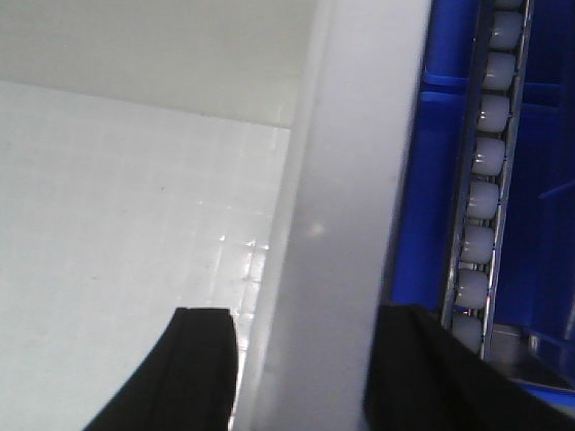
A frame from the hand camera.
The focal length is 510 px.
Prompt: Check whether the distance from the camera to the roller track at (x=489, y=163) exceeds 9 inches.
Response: yes

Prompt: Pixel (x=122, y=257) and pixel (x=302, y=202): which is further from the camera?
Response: pixel (x=122, y=257)

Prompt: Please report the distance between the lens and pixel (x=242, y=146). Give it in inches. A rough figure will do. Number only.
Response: 12

